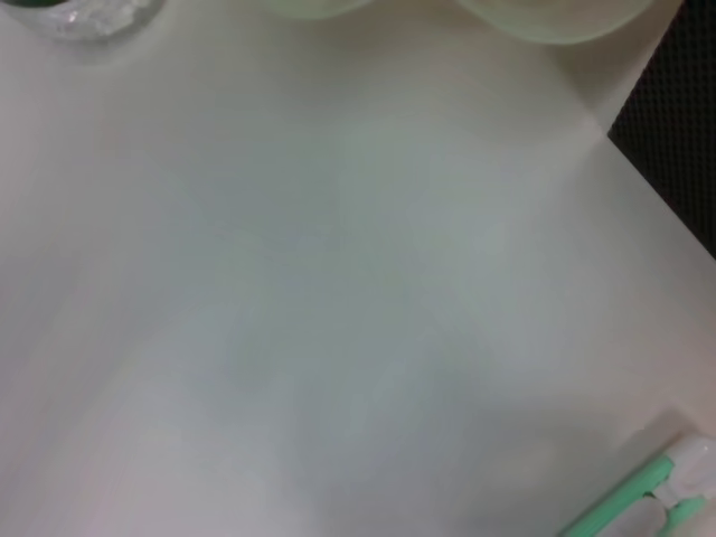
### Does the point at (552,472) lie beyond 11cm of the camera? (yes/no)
yes

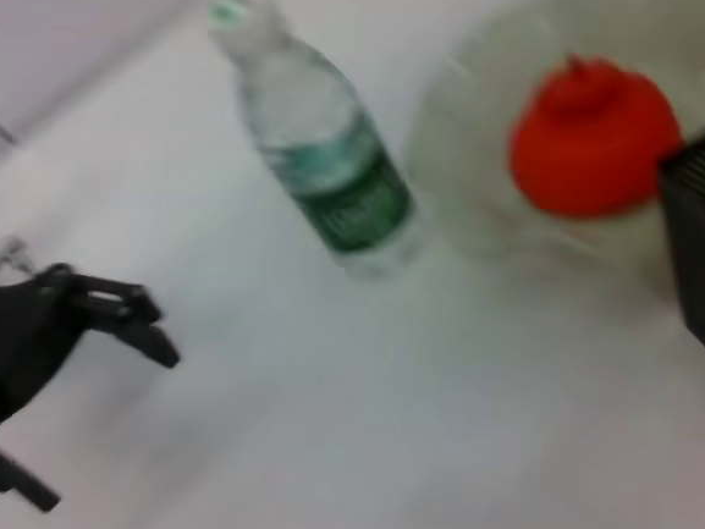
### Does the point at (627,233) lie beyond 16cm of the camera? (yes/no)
yes

